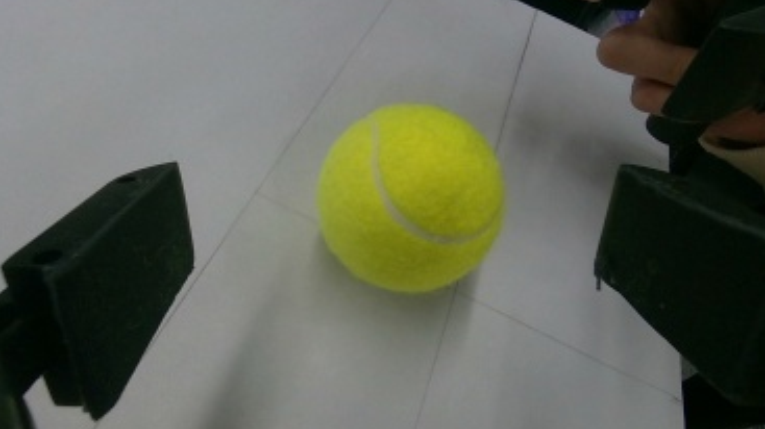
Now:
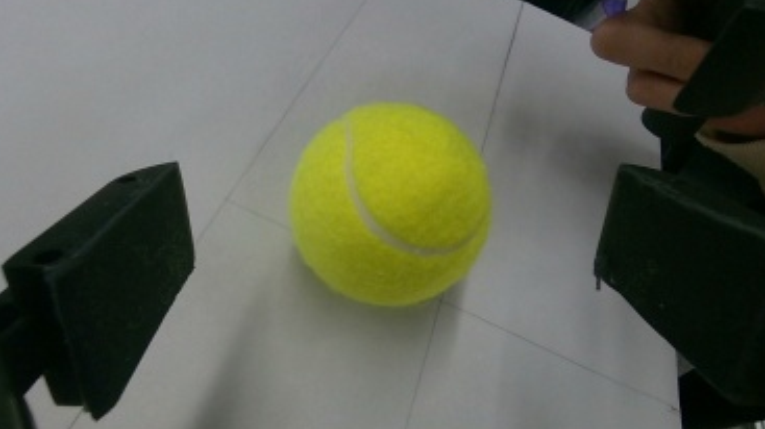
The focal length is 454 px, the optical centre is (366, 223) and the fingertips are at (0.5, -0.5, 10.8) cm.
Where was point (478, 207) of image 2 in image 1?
[492, 200]
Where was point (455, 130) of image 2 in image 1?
[472, 129]
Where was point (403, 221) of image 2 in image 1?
[424, 211]
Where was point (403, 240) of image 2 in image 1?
[423, 228]
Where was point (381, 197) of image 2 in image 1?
[404, 189]
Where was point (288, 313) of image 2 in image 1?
[311, 299]
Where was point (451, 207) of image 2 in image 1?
[468, 199]
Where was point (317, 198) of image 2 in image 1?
[345, 190]
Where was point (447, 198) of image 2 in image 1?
[464, 191]
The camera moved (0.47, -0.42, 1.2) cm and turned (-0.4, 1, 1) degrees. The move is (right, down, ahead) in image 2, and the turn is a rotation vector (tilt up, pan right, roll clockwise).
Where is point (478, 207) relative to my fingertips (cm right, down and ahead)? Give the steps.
Match in image 1: (492, 200)
Lens distortion: small
Corrected for the turn = (492, 200) rotated by (0.4, -1, -1) degrees = (483, 195)
Shift in y = 195 − 207 = -12 px
Pixels from centre = 195 − 223 = -28 px
Depth = (focal length × move down − pixels from centre × move ahead) ÷ shift = (454 × (-0.42) − (-28) × 1.2) ÷ (-12) = (-190.68 − (-33.6)) ÷ (-12) = -157.08 ÷ (-12) = 13.1 cm
Right of the camera = (x − centre x) × depth ÷ focal length = (478 − 366) × 13.1 ÷ 454 = 3.2 cm
Down from the camera = (y − centre y) × depth ÷ focal length = (207 − 223) × 13.1 ÷ 454 = -0.5 cm
Offset = (right, down, depth) − fingertips = (3.2, -0.5, 13.1) − (0.5, -0.5, 10.8) = (2.7, 0.0, 2.3) cm
Would closing now pinch that exact spot? no
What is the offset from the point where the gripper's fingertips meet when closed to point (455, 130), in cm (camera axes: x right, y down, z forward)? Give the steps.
Match in image 1: (472, 129)
Lens distortion: small
Corrected for the turn = (472, 129) rotated by (0.4, -1, -1) degrees = (462, 124)
Shift in x = 462 − 455 = 7 px, too small to triangulate
Depth by eye ≈ 13.8 cm
Right of the camera = (x − centre x) × depth ÷ focal length = (455 − 366) × 13.8 ÷ 454 = 2.7 cm
Down from the camera = (y − centre y) × depth ÷ focal length = (130 − 223) × 13.8 ÷ 454 = -2.8 cm
Offset = (right, down, depth) − fingertips = (2.7, -2.8, 13.8) − (0.5, -0.5, 10.8) = (2.2, -2.3, 3.0) cm
Would closing now pinch that exact spot? no
